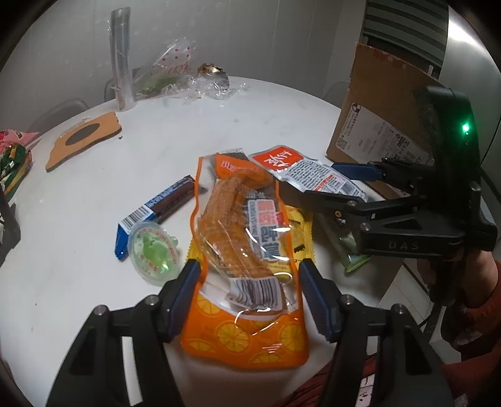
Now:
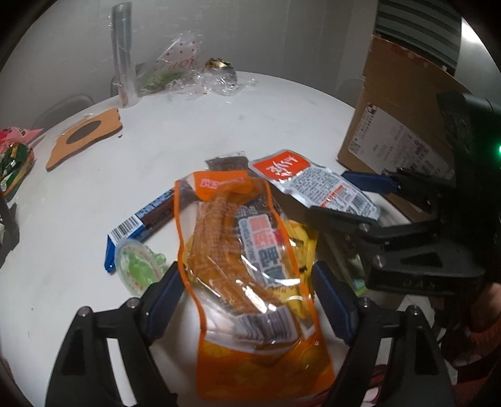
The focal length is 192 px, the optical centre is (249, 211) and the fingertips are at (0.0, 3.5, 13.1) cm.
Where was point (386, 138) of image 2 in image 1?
[370, 134]
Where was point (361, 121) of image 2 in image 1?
[346, 120]
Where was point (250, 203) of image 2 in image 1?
[261, 190]
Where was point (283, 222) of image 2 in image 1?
[284, 206]
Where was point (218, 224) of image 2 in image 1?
[231, 198]
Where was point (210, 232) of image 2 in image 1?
[223, 202]
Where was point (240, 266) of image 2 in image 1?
[243, 235]
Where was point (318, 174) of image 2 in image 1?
[310, 165]
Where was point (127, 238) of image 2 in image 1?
[141, 222]
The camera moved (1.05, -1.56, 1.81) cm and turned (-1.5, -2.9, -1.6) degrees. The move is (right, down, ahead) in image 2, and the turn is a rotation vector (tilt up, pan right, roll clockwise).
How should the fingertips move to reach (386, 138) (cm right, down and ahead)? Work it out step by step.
Same point in image 1: (370, 134)
Lens distortion: too large to triangulate
Estimated depth ≈ 16.4 cm
Right of the camera ≈ 15.4 cm
Down from the camera ≈ -8.2 cm
From the fingertips = (right, down, depth) - fingertips = (15.4, -8.2, 16.4) - (0.0, 3.5, 13.1) = (15.4, -11.7, 3.3) cm
Between the fingers? no
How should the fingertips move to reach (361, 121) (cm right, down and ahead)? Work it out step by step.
Same point in image 1: (346, 120)
Lens distortion: too large to triangulate
Estimated depth ≈ 17.9 cm
Right of the camera ≈ 13.1 cm
Down from the camera ≈ -10.6 cm
From the fingertips = (right, down, depth) - fingertips = (13.1, -10.6, 17.9) - (0.0, 3.5, 13.1) = (13.1, -14.1, 4.8) cm
Between the fingers? no
